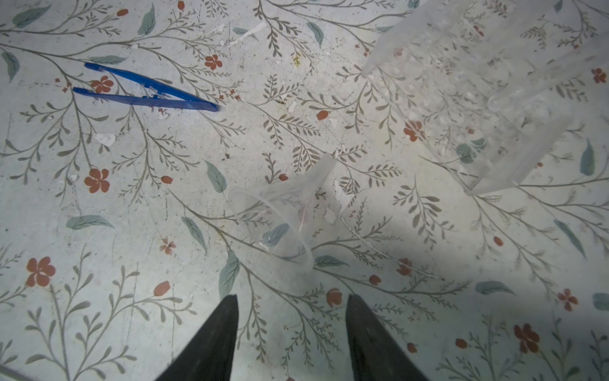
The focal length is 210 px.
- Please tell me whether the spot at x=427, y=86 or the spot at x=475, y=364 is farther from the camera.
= spot at x=427, y=86
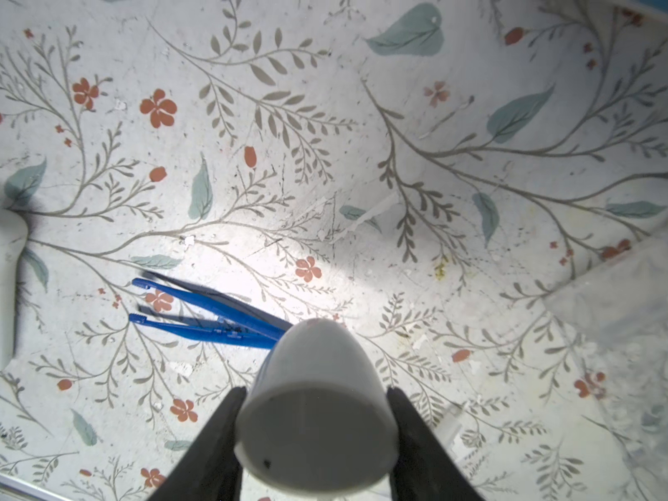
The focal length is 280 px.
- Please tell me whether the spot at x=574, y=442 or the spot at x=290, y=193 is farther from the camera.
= spot at x=574, y=442
